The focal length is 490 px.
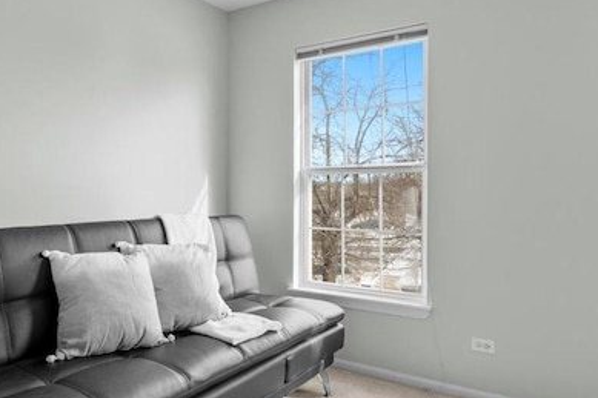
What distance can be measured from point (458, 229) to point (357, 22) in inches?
57.3

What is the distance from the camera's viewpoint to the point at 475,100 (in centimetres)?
293

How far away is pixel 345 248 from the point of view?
344 cm

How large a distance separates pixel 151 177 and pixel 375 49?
1.68 meters

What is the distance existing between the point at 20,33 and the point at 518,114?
262 centimetres

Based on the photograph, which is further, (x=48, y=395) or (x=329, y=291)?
(x=329, y=291)

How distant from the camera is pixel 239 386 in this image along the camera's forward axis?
2.05m

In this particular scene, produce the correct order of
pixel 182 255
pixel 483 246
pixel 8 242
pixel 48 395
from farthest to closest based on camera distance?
1. pixel 483 246
2. pixel 182 255
3. pixel 8 242
4. pixel 48 395

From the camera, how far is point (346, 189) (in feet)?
11.3

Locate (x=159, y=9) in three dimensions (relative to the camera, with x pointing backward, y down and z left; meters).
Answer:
(-3.14, -1.23, 0.92)

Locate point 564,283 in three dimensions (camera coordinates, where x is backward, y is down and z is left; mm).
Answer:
(-2717, 433, -1344)

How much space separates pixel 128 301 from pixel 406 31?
2292 mm

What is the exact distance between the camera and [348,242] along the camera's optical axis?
3.43 metres

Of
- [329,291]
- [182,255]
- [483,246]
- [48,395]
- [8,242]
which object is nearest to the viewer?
[48,395]

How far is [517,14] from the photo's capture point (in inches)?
111

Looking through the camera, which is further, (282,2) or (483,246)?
(282,2)

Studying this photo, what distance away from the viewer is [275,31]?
3.57 meters

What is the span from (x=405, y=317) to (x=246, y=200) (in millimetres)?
1382

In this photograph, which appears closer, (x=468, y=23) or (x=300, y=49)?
(x=468, y=23)

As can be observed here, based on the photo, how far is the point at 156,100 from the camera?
312 centimetres

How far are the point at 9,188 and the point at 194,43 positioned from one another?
1.72 metres

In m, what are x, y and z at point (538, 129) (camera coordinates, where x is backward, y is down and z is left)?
(-2.77, -0.36, -1.24)

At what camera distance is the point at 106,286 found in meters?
1.97
